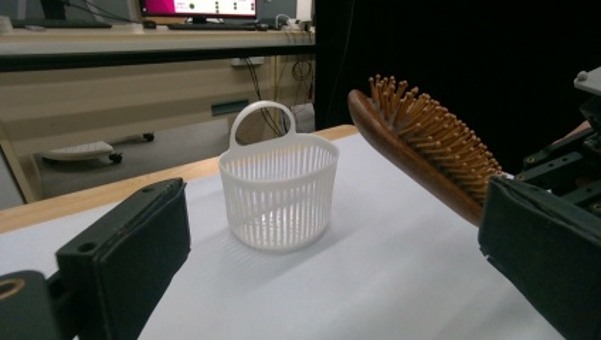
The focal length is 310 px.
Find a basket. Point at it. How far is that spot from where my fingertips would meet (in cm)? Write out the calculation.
Where the fingertips would meet: at (327, 190), depth ~ 11.4 cm
Basket: at (277, 187), depth ~ 29.0 cm
Forward = object depth - fingertip depth = 29.0 - 11.4 = 17.6 cm
Right of the fingertips ~ -3.2 cm
Down from the fingertips ~ 0.9 cm
Distance = sqrt(forward**2 + right**2 + down**2) = sqrt(17.6**2 + (-3.2)**2 + 0.9**2) = 17.9 cm
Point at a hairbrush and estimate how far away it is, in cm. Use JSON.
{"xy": [424, 152], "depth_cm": 17.9}
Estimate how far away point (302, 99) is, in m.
1.883
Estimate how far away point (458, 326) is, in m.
0.263
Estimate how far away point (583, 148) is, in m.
0.238
